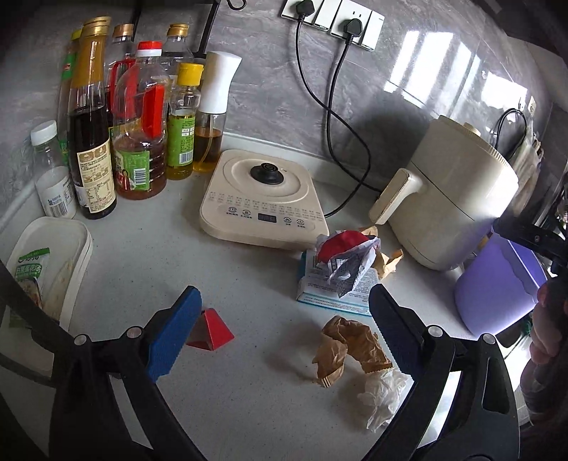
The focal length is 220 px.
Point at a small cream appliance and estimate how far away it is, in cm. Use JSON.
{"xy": [259, 199], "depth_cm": 30.3}
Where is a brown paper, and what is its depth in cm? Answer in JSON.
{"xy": [385, 265], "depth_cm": 27.0}
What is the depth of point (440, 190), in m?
0.29
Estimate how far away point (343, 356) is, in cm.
15.8
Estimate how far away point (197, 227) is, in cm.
26.5
